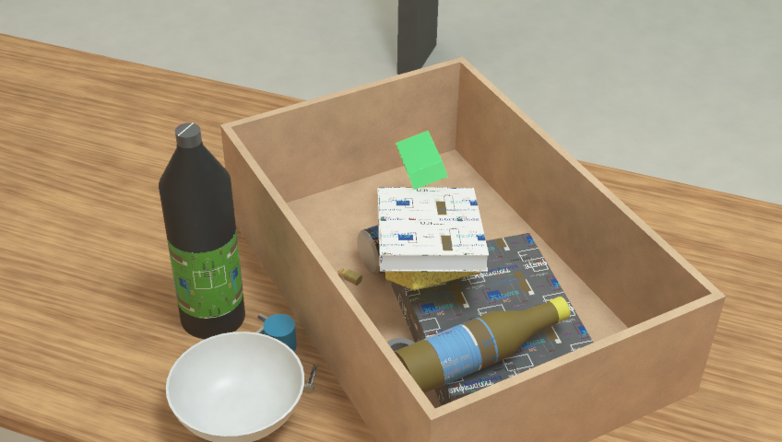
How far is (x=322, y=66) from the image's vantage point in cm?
368.9

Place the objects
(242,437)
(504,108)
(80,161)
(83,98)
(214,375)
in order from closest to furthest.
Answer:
(242,437) → (214,375) → (504,108) → (80,161) → (83,98)

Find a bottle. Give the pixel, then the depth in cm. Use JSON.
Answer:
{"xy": [202, 238], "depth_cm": 132.8}

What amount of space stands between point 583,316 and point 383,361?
38.7 cm

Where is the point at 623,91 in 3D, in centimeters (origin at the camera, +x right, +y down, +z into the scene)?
(77.4, -43.1, 359.0)

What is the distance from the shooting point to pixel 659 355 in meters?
1.279

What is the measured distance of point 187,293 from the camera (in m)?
1.394

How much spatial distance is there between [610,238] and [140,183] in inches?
29.08

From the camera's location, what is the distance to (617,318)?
147.7 cm

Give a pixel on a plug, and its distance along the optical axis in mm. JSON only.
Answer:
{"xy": [350, 275], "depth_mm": 1518}

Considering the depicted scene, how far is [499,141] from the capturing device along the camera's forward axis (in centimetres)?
162.7

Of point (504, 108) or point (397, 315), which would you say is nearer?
point (397, 315)

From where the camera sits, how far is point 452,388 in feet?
4.286

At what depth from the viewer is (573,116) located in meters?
3.476

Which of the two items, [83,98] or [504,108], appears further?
[83,98]

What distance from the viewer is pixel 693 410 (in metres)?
1.358

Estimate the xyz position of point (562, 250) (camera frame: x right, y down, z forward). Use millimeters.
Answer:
(248, 42, 1556)

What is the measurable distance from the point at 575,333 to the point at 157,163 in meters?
0.748

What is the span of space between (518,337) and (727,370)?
30.4cm
